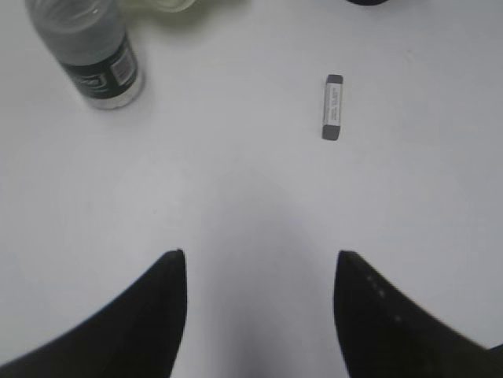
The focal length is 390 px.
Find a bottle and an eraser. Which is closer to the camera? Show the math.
Bottle: at (82, 31), depth ≈ 26.6 cm
Eraser: at (334, 82), depth ≈ 37.5 cm
Comparison: 26.6 < 37.5
Closer: bottle
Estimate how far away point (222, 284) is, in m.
0.325
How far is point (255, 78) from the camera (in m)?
0.382
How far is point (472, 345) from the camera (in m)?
0.072
